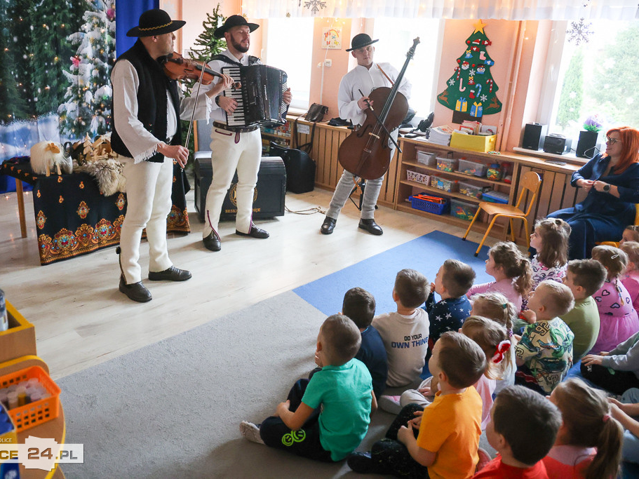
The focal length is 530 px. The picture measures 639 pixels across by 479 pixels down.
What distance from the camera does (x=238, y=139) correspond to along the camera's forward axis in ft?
12.4

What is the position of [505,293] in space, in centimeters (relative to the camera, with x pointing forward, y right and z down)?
(275, 95, 28)

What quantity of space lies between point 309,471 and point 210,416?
50 centimetres

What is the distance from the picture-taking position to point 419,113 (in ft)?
18.6

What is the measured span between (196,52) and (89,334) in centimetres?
357

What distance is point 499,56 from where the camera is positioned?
4667 millimetres

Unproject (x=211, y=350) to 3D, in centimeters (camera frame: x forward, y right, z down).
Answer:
(268, -54, 56)

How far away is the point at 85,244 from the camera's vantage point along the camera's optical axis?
3.70 metres

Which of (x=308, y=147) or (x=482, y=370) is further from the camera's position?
(x=308, y=147)

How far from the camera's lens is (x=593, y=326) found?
2.58m

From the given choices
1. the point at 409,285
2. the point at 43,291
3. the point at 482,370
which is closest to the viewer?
the point at 482,370

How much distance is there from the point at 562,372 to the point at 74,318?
2.47 meters

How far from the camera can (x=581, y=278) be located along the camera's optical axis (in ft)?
8.27

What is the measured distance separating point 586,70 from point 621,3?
71cm

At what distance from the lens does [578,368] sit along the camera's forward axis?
2.70 meters

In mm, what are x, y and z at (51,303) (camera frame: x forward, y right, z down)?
(3045, -1539, 367)

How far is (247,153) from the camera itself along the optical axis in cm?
394

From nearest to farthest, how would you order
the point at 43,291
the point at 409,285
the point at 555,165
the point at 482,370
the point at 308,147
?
the point at 482,370 < the point at 409,285 < the point at 43,291 < the point at 555,165 < the point at 308,147

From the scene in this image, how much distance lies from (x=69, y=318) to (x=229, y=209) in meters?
1.85

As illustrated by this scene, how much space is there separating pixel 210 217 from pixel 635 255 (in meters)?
2.78

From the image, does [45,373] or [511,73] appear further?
[511,73]

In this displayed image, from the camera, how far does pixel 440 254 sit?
4.19 m

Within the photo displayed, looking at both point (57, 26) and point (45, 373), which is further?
point (57, 26)
